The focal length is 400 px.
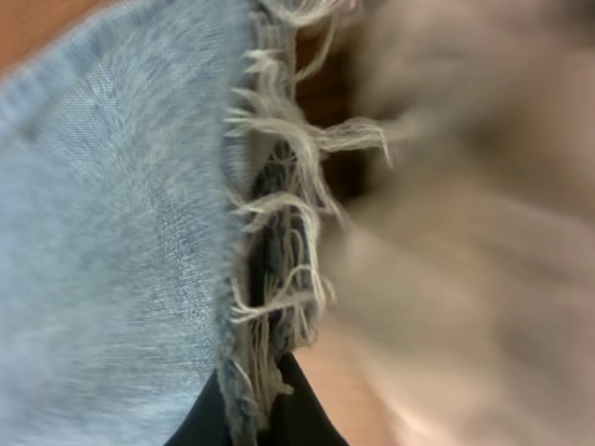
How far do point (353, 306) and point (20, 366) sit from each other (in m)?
0.18

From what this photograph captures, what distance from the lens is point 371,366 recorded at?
0.17 metres

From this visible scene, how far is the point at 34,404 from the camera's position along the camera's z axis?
0.20m

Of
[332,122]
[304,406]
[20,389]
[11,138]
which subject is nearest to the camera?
[304,406]

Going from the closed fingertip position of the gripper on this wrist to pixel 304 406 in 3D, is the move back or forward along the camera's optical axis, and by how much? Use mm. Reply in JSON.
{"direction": "back", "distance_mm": 30}

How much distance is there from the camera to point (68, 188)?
17.6 centimetres

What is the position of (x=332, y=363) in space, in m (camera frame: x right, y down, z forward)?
(0.014, 0.058, 0.168)

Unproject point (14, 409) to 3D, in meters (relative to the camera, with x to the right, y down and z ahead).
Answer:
(-0.154, 0.102, 0.203)

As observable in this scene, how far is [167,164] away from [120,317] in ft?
0.25

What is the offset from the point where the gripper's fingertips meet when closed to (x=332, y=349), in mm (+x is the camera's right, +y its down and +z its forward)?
(24, 18, 74)

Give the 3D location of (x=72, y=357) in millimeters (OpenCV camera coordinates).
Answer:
(-111, 66, 188)

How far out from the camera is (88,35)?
0.518ft

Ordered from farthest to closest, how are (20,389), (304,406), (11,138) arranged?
(20,389)
(11,138)
(304,406)

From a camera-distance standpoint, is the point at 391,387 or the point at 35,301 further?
the point at 35,301

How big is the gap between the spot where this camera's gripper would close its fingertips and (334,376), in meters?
0.08

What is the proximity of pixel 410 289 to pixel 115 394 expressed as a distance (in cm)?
14.4

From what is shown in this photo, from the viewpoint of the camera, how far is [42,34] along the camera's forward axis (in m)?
0.17

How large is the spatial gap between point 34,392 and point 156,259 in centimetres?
11.0

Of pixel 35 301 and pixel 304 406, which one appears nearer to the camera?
pixel 304 406

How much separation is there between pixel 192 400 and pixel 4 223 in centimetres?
12.8

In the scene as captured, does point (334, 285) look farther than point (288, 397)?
Yes

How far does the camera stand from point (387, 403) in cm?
16.9

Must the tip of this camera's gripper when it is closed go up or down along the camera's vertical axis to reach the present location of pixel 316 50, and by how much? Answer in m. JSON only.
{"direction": "up", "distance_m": 0.095}

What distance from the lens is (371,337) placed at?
16.7 centimetres

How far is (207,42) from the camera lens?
149 mm

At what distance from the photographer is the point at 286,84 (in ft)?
0.48

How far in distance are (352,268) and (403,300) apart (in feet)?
0.08
